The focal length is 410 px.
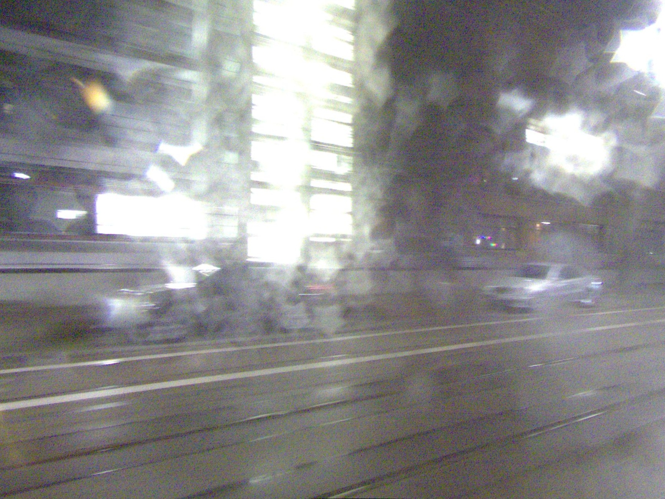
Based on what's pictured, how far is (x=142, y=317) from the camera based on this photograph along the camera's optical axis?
23.6 ft

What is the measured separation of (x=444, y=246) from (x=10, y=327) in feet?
56.1

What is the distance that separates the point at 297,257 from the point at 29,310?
43.2 ft

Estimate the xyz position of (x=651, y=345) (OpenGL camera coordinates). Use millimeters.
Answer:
(5642, -1634, -6849)

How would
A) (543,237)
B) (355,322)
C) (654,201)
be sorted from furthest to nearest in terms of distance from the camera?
(654,201), (543,237), (355,322)

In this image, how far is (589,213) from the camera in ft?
119

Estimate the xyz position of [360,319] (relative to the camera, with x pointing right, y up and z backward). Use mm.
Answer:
(691, -1597, -9697)

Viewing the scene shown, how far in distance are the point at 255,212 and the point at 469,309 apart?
11.2 metres

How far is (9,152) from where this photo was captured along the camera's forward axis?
57.4 ft

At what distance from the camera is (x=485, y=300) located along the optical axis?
12.5 metres

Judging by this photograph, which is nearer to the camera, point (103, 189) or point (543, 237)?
point (103, 189)

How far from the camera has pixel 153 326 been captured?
23.9 feet

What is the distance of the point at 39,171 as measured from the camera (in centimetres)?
1806

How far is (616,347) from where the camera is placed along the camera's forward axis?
6823 millimetres

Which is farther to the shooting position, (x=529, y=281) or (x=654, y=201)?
(x=654, y=201)

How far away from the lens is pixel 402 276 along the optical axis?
1559 centimetres

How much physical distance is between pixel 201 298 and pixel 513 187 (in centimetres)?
3040

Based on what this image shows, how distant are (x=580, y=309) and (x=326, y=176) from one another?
459 inches

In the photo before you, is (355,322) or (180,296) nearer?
(180,296)

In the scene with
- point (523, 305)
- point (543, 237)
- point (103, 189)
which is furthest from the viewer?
point (543, 237)

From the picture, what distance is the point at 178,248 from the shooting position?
66.8ft

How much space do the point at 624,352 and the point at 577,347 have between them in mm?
697

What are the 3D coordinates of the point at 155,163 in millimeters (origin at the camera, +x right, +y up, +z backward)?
(-8266, 3876, -19842)
